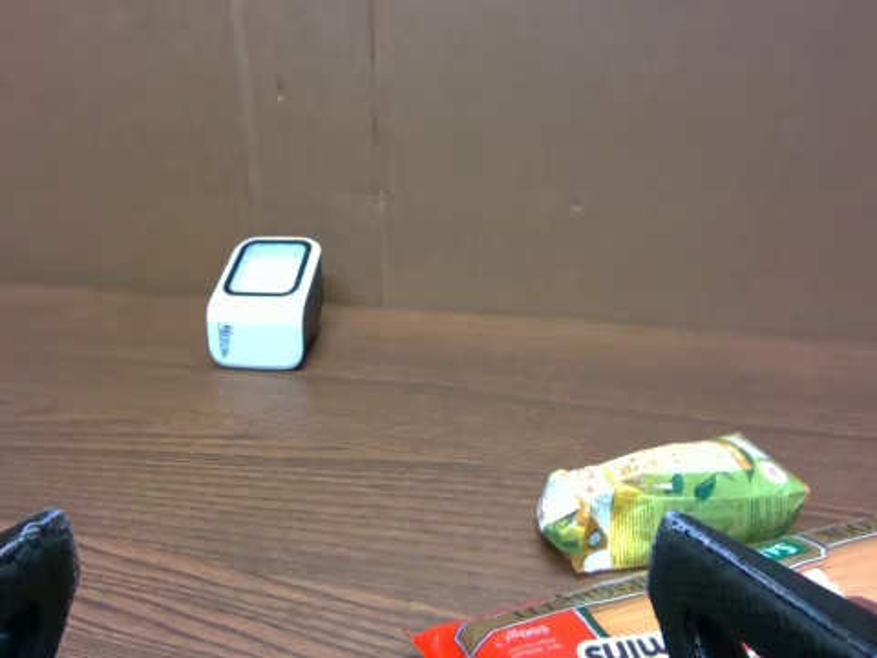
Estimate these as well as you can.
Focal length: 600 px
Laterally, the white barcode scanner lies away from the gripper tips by 8.6 cm left.
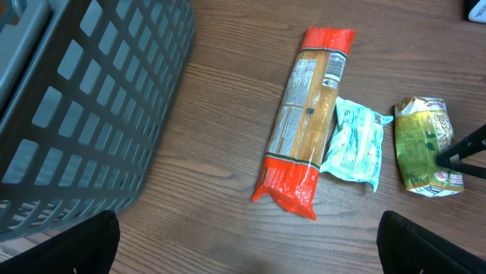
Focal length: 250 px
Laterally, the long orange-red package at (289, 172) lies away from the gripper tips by 6.1 cm right.
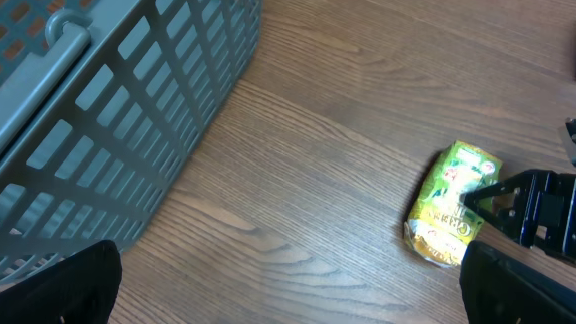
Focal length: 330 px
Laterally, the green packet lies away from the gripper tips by 16.5 cm right.
